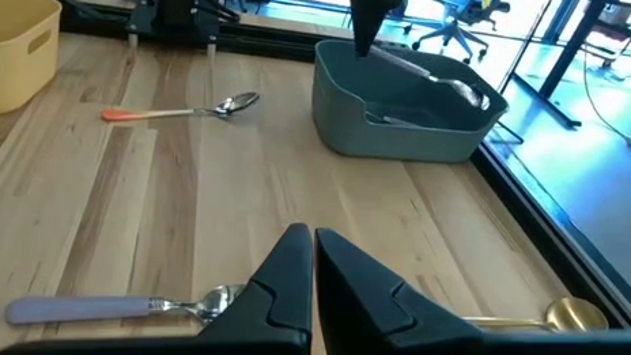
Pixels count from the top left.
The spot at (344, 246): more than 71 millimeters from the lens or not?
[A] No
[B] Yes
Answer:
B
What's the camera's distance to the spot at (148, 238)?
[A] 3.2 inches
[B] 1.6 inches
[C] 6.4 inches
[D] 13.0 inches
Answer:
D
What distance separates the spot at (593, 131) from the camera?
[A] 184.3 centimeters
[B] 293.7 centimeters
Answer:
B
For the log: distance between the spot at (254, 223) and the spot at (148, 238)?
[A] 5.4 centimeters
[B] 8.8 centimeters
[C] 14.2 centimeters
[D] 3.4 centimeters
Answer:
B
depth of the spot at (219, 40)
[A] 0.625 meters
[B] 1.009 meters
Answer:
A
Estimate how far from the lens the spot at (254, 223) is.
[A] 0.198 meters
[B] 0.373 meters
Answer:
B
